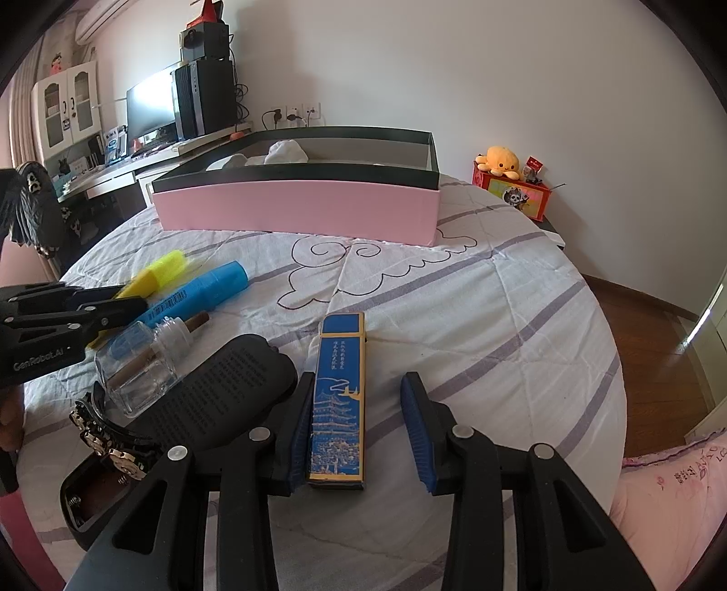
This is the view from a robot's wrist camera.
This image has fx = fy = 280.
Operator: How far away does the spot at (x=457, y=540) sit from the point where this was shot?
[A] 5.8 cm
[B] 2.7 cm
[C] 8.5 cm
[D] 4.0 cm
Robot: D
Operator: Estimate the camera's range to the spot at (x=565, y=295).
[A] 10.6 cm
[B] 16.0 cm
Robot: B
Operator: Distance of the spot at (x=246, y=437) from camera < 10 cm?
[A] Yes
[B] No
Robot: A
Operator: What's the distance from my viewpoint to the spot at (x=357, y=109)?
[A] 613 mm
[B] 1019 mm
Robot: B
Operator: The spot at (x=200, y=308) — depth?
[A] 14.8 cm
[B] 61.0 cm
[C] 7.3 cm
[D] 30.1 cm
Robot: A
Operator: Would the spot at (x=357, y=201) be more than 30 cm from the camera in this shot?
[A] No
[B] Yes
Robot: A
